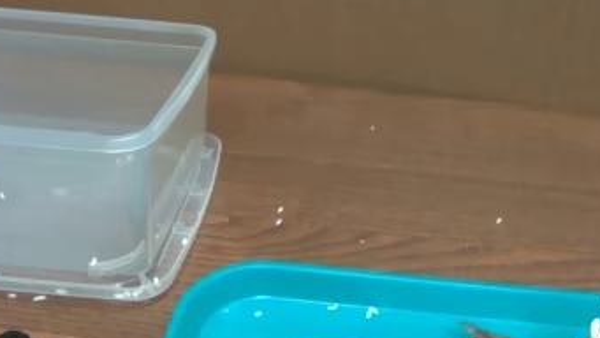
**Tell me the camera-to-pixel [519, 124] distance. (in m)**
0.563

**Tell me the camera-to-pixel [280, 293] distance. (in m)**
0.337

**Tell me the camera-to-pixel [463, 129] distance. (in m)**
0.548

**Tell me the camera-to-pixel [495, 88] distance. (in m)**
0.600

